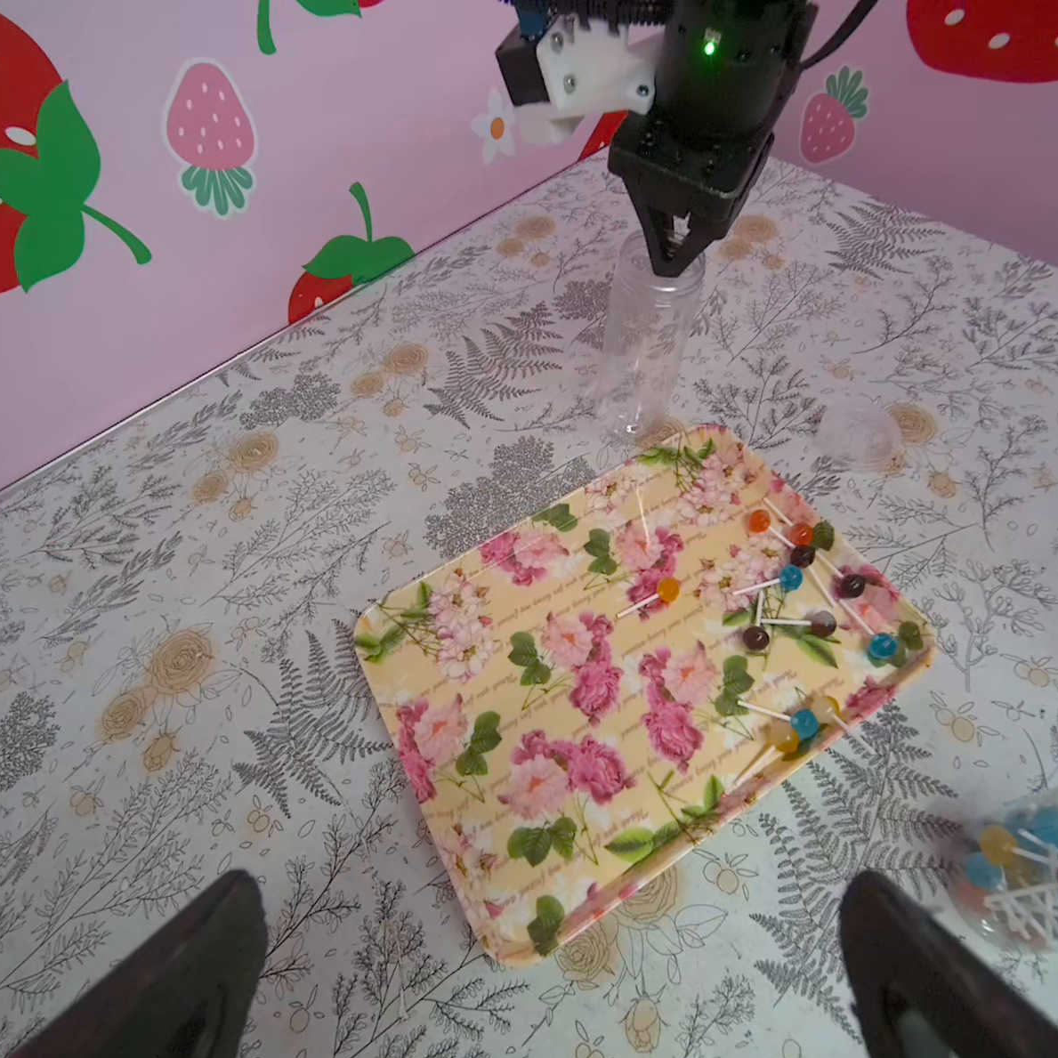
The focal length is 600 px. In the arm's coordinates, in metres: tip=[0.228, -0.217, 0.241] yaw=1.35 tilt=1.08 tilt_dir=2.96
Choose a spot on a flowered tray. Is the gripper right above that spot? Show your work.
Flowered tray: pixel (442, 647)
Going straight down, the gripper lands at: (598, 963)
Offset right in the picture ~ -0.090 m
Offset up in the picture ~ 0.155 m
Picture right, in the arm's axes = (cos(yaw), sin(yaw)) = (cos(1.35), sin(1.35)) = (0.219, 0.976)
Picture up, in the arm's axes = (-sin(yaw), cos(yaw)) = (-0.976, 0.219)
Move = offset right * picture right + offset up * picture up = -0.090 * (0.219, 0.976) + 0.155 * (-0.976, 0.219) = (-0.171, -0.054) m
Target = tip + move = (0.228, -0.217) + (-0.171, -0.054) = (0.057, -0.271) m
Length of the move = sqrt((-0.171)**2 + (-0.054)**2) = 0.179 m
Lined up (within 0.02 m)? 0.179 >= 0.02, so no
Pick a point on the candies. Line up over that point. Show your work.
Candies: pixel (791, 577)
Going straight down, the gripper lands at: (598, 963)
Offset right in the picture ~ 0.127 m
Offset up in the picture ~ 0.185 m
Picture right, in the arm's axes = (cos(yaw), sin(yaw)) = (cos(1.35), sin(1.35)) = (0.219, 0.976)
Picture up, in the arm's axes = (-sin(yaw), cos(yaw)) = (-0.976, 0.219)
Move = offset right * picture right + offset up * picture up = 0.127 * (0.219, 0.976) + 0.185 * (-0.976, 0.219) = (-0.153, 0.164) m
Target = tip + move = (0.228, -0.217) + (-0.153, 0.164) = (0.075, -0.053) m
Length of the move = sqrt((-0.153)**2 + 0.164**2) = 0.224 m
Lined up to begin with (within 0.02 m)? 0.224 >= 0.02, so no
